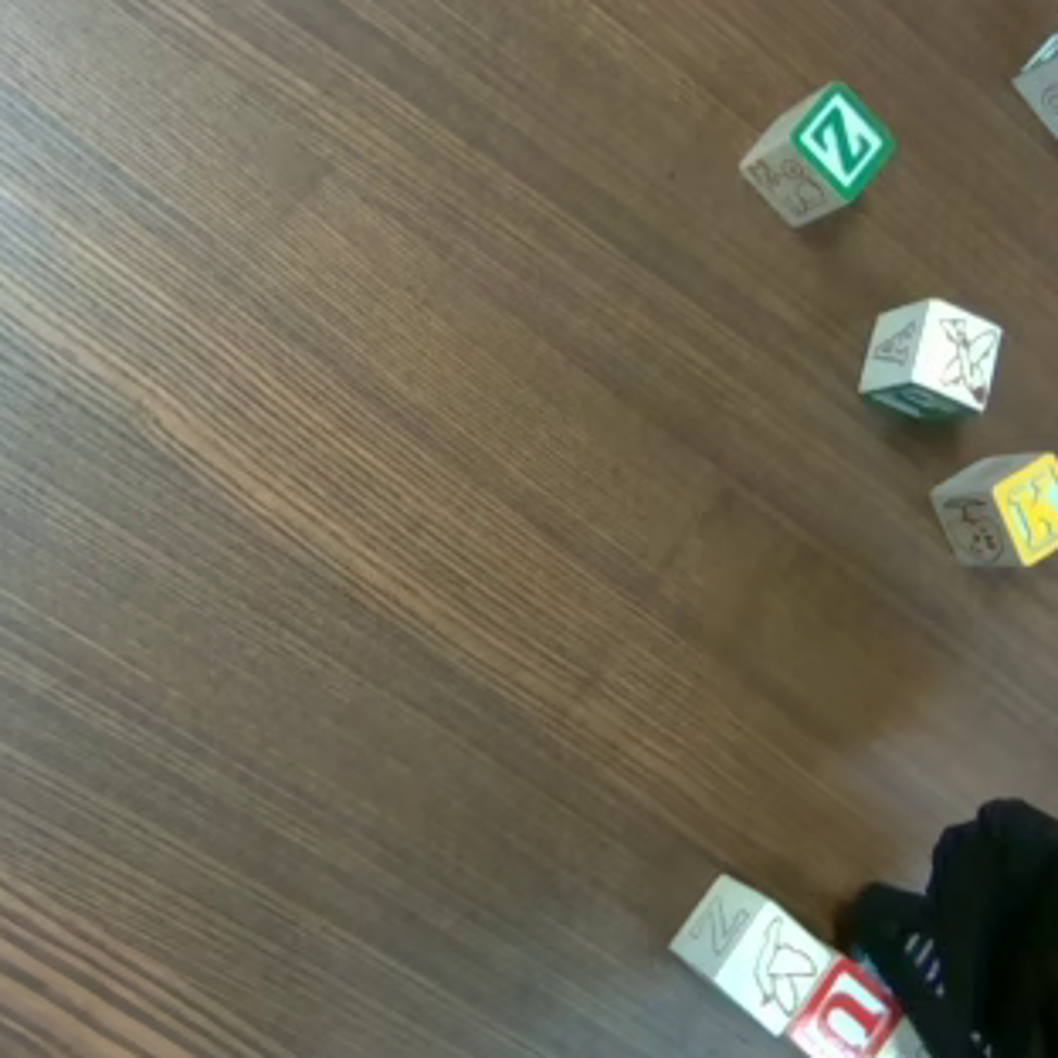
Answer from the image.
1. How wide is the pale cube near (930, 347), so I know how far to open the claw?
0.038 m
2. Tell me the distance from the camera to the pale cube near (930, 347).
0.358 m
